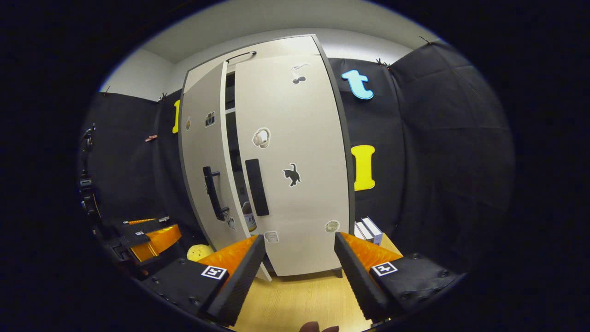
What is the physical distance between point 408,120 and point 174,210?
196.3cm

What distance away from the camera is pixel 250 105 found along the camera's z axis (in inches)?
13.93

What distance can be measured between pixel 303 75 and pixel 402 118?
89.7cm

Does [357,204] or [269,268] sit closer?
[269,268]

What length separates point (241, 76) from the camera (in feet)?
1.141

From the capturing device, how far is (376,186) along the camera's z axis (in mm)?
905

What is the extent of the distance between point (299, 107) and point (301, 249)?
46.8 cm

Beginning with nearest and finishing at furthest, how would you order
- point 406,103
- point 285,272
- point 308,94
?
point 308,94 < point 285,272 < point 406,103

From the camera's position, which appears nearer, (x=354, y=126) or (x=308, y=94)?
(x=308, y=94)

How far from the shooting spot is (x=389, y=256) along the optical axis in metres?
0.075

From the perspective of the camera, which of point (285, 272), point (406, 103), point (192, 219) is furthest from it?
point (192, 219)

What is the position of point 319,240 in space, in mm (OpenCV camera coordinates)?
(70, 241, 399)

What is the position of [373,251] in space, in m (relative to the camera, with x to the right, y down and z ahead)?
(0.061, 0.073, 0.089)

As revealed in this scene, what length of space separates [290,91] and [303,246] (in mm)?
512

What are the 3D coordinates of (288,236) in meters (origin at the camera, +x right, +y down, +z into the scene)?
(-0.021, 0.223, 0.397)

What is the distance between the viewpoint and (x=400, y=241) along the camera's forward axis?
834 millimetres

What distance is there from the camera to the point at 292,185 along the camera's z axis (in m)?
0.377

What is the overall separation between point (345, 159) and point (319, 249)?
1.061 ft

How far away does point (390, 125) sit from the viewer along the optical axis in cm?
83.4

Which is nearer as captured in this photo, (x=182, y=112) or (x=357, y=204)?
(x=182, y=112)

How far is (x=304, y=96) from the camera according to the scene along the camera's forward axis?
1.138 feet

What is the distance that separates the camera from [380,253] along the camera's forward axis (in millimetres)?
83

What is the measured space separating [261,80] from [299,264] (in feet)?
2.233
